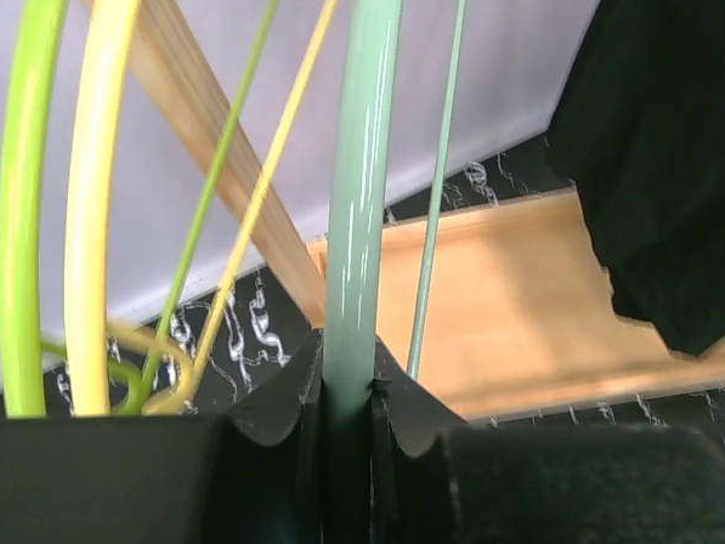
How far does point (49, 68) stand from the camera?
12.5 cm

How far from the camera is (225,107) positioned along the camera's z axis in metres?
0.26

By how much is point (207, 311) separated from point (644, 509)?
0.64 m

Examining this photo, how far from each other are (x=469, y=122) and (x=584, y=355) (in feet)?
1.10

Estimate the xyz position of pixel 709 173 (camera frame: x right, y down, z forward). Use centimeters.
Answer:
(20.5, -5.8, 28.1)

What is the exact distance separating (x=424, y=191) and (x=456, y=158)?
0.07 metres

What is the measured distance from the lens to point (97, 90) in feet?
0.37

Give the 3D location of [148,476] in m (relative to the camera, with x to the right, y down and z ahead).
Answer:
(-0.015, 0.015, 0.033)

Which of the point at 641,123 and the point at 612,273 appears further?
the point at 612,273

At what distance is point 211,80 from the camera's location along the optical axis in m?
0.25

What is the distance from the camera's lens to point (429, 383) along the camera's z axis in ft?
1.75

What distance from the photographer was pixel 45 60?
0.12 meters

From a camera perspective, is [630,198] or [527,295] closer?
[630,198]

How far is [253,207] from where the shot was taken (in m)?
0.28

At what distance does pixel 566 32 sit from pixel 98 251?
0.64 m

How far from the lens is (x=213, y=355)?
597 millimetres

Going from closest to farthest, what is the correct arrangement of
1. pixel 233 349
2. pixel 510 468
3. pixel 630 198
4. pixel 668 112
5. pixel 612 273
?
pixel 510 468
pixel 668 112
pixel 630 198
pixel 612 273
pixel 233 349

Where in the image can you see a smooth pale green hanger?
[360,169]
